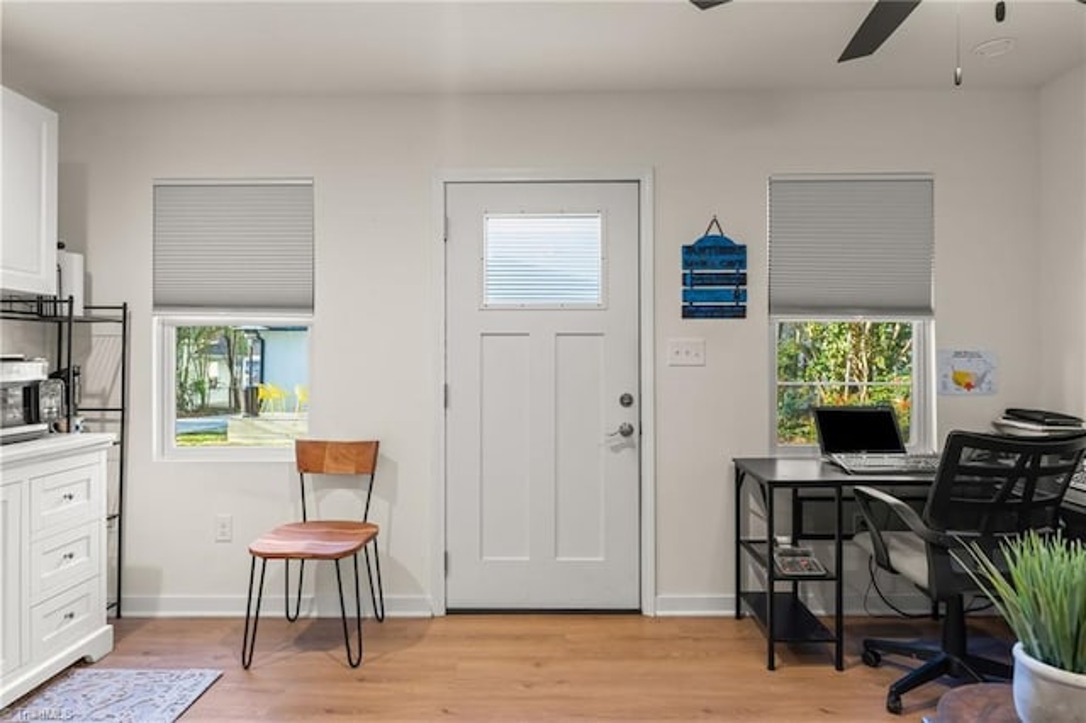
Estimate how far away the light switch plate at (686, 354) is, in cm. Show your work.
Edge pixels: (666, 352), (706, 352)
Real size ≈ 18.3 cm
Apparent size = 706 − 666 = 40 px
Focal length ≈ 660 px
Distance from the camera = focal length × real size ÷ apparent size = 660 × 18.3 ÷ 40 = 301.9 cm
